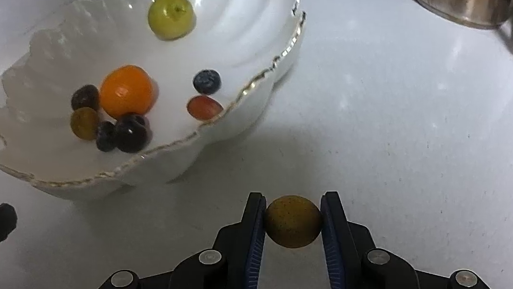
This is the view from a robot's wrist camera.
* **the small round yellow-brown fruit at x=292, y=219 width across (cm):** 2
